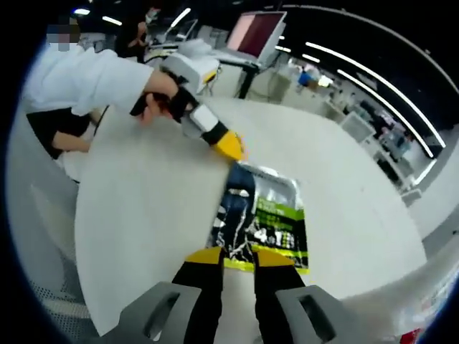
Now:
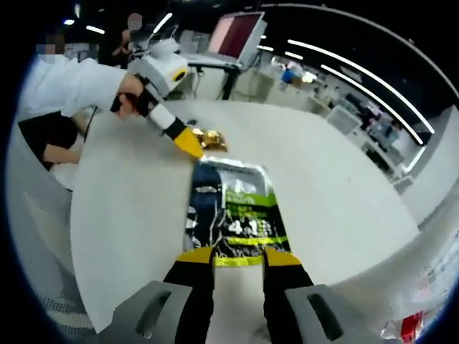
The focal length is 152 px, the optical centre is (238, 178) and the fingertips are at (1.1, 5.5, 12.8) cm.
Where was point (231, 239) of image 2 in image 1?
[255, 246]
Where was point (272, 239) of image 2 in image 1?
[293, 252]
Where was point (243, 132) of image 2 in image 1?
[261, 133]
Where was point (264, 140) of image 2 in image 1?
[282, 143]
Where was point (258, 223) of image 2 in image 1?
[283, 235]
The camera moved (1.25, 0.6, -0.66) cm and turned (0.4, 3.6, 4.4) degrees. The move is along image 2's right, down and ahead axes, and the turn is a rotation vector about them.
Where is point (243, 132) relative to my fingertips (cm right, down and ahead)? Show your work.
Match in image 1: (261, 133)
Lens distortion: small
With the camera's turn undone = (261, 133) rotated by (-0.4, -3.6, -4.4) degrees = (248, 133)
Disparity in x = 248 − 243 = 5 px, too small to triangulate
Depth by eye ≈ 33.8 cm
Right of the camera ≈ 1.1 cm
Down from the camera ≈ -10.7 cm
Offset = (right, down, depth) − fingertips = (1.1, -10.7, 33.8) − (1.1, 5.5, 12.8) = (0.0, -16.2, 21.0) cm
Between the fingers? no
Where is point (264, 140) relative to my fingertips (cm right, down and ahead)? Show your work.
Match in image 1: (282, 143)
Lens distortion: small
With the camera's turn undone = (282, 143) rotated by (-0.4, -3.6, -4.4) degrees = (269, 142)
Disparity in x = 269 − 264 = 5 px, too small to triangulate
Depth by eye ≈ 33.9 cm
Right of the camera ≈ 5.9 cm
Down from the camera ≈ -8.9 cm
Offset = (right, down, depth) − fingertips = (5.9, -8.9, 33.9) − (1.1, 5.5, 12.8) = (4.8, -14.4, 21.1) cm
Between the fingers? no
